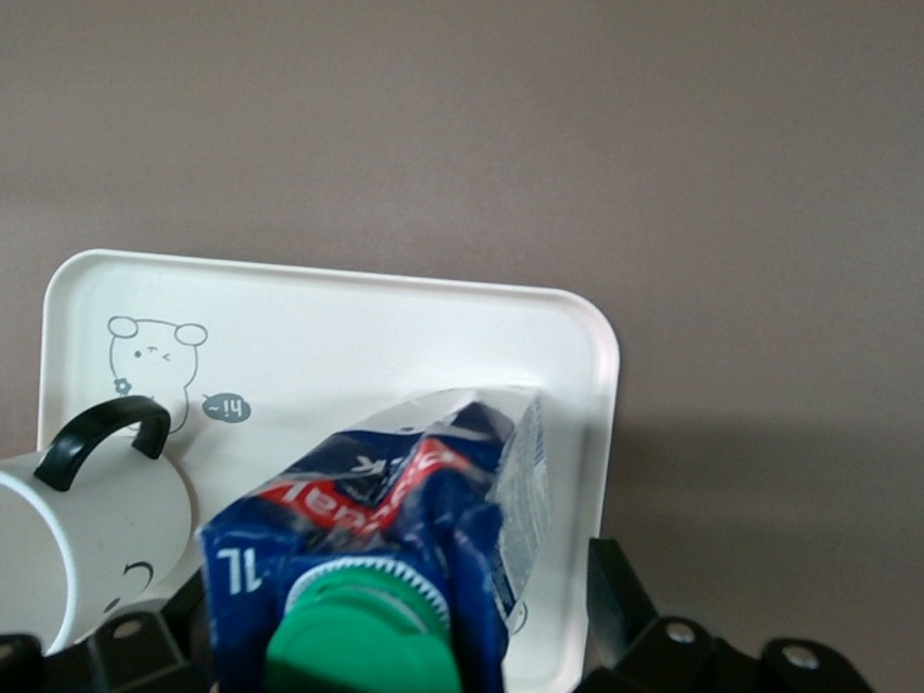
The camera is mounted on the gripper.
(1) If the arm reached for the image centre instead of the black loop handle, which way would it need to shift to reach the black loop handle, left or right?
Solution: Left.
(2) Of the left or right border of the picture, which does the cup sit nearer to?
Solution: Left.
